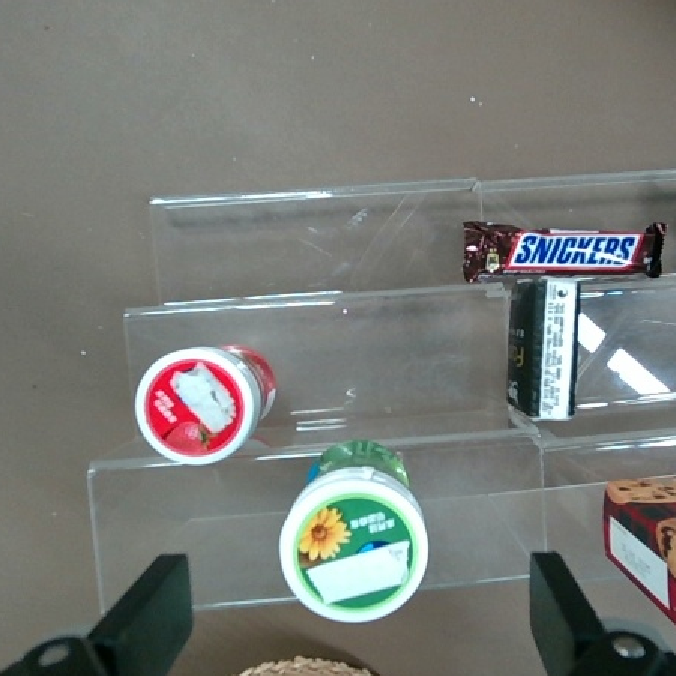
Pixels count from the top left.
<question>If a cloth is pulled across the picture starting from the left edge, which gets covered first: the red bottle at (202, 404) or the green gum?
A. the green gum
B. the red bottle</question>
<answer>B.</answer>
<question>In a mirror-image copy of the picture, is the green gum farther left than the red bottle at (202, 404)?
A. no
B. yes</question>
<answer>B.</answer>
